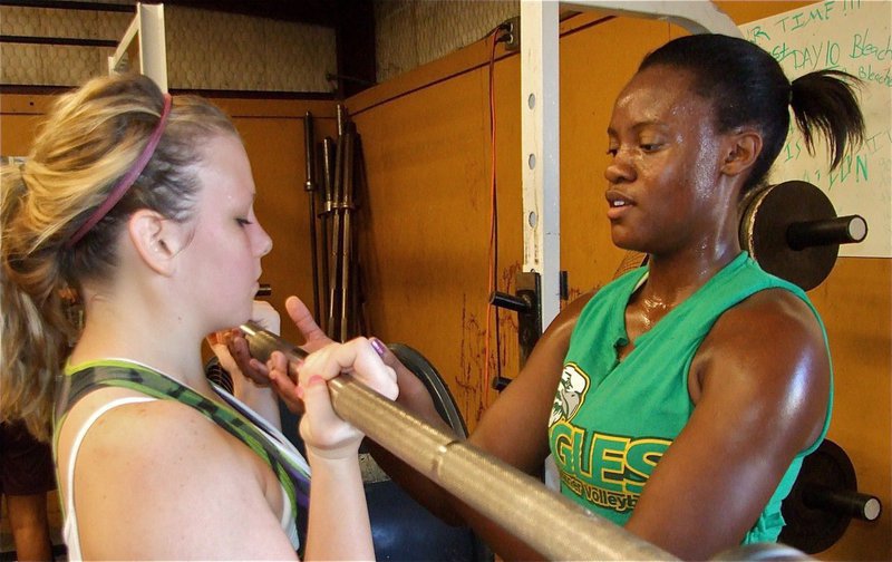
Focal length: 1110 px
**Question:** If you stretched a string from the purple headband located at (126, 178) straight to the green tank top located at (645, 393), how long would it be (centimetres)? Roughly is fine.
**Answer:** 57 cm

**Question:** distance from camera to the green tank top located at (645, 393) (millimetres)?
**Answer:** 1166 mm

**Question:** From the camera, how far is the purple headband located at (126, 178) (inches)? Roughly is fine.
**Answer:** 43 in

